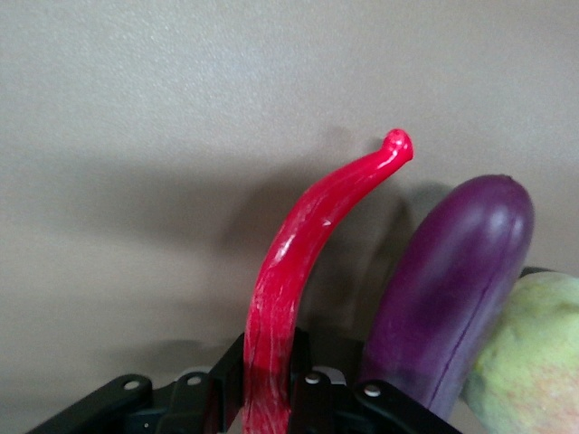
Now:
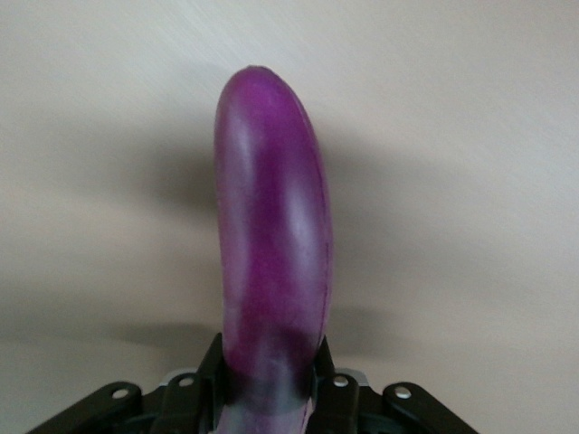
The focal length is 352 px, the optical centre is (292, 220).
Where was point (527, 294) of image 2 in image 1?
hidden
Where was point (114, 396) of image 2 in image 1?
on the gripper
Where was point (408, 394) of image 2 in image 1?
on the gripper
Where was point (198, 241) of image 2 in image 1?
[25, 206]
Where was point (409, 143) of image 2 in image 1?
[265, 74]
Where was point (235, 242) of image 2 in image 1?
moved
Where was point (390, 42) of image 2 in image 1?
out of view
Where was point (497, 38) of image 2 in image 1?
out of view
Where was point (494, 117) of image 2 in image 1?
[361, 41]
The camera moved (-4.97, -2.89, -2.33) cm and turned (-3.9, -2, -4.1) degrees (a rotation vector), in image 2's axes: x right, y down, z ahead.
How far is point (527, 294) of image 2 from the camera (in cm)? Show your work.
In image 1: hidden, so can't triangulate
Estimated depth ~ 17.4 cm
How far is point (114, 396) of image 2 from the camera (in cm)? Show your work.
In image 1: it moves with the camera, so can't triangulate
Estimated depth ~ 10.6 cm
